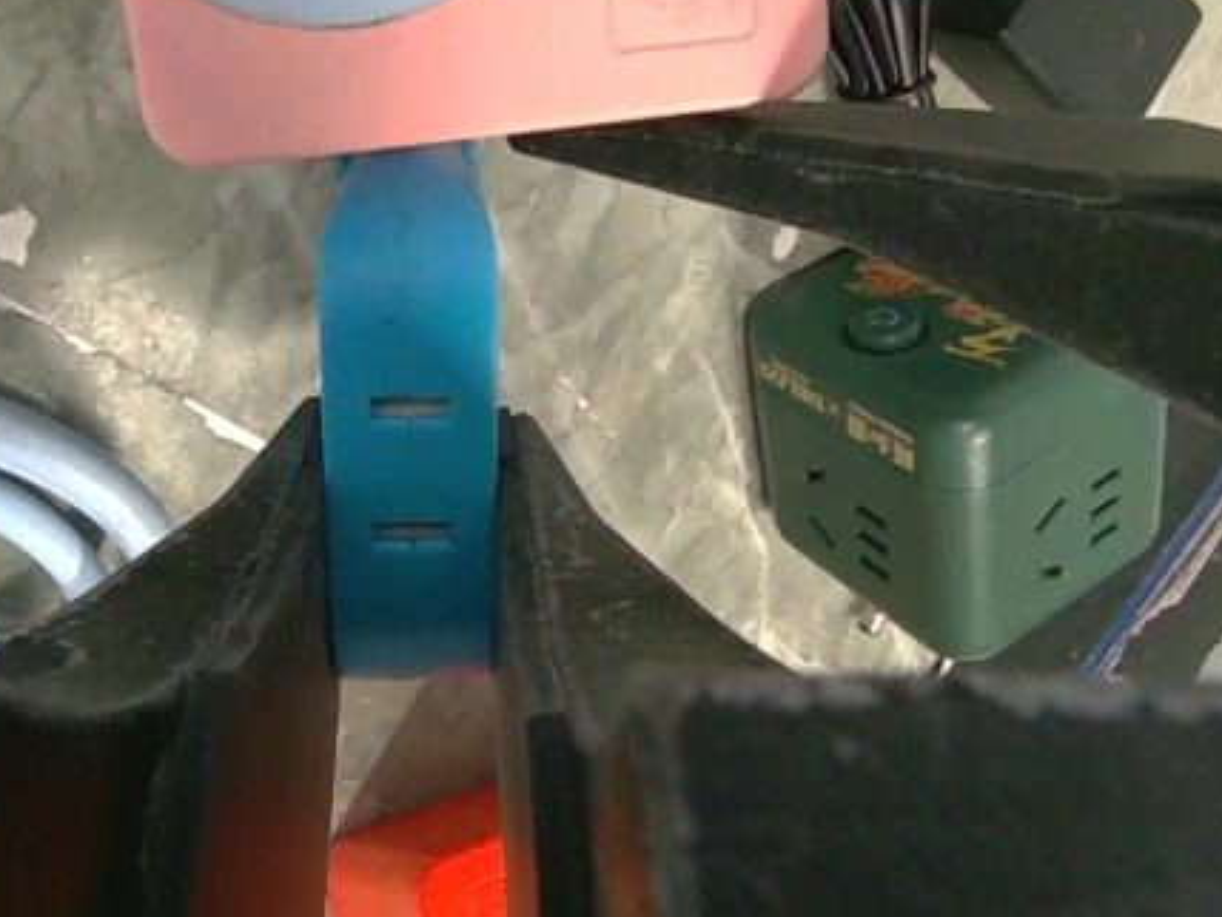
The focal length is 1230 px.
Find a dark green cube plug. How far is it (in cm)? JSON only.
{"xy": [958, 448], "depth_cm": 19.9}
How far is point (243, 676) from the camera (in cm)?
7.2
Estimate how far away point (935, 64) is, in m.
0.240
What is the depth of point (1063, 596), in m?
0.225
